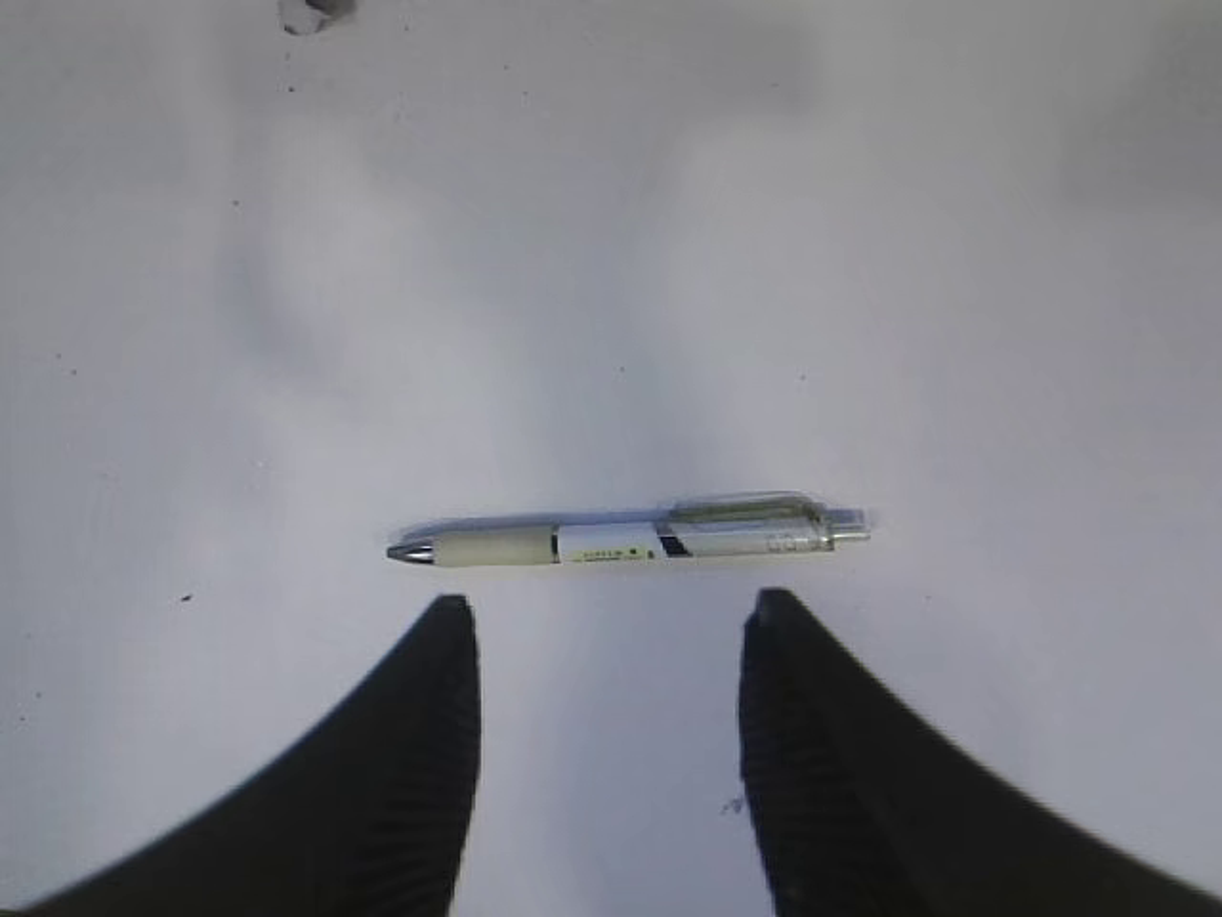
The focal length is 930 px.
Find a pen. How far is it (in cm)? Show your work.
Pixel: (739, 526)
Edges: (395, 545), (866, 520)
Span in the image = sqrt((866 - 395)**2 + (545 - 520)**2) = 472 px
Real span ~ 14.7 cm
Distance from the camera = focal length * real span / span in the image = 930 * 14.7 / 472 = 29.0 cm
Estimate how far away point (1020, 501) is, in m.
0.28
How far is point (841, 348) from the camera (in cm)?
27.7
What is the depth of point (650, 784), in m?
0.31
